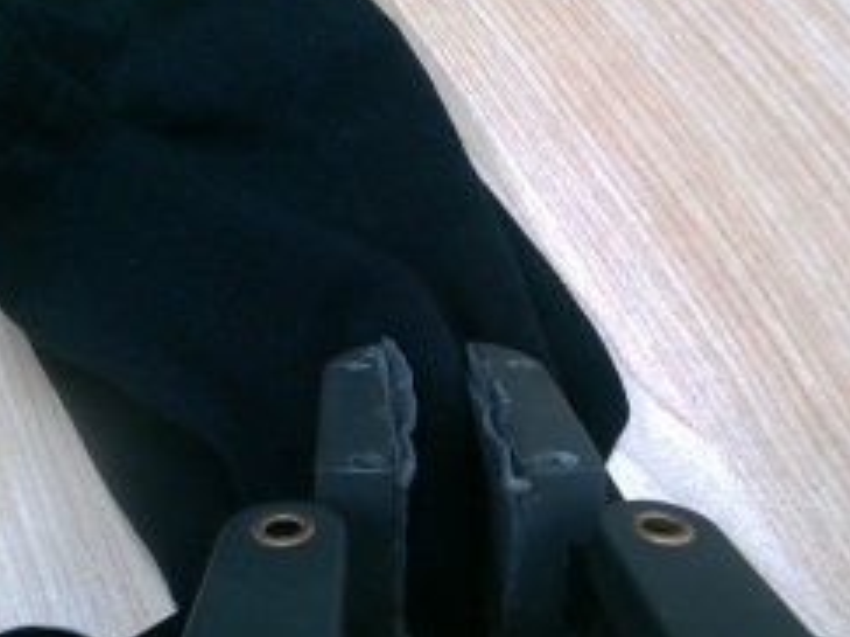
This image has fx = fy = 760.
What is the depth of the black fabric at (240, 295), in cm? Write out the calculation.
Real size ≈ 7.3 cm
Edges: (68, 403), (463, 157)
Size in the image = √((463 - 68)² + (403 - 157)²) = 465 px
Depth = focal length × real size / size in the image = 760 × 7.3 / 465 = 11.9 cm
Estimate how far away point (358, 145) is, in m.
0.13
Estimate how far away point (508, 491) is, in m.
0.07
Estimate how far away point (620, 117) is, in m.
0.14
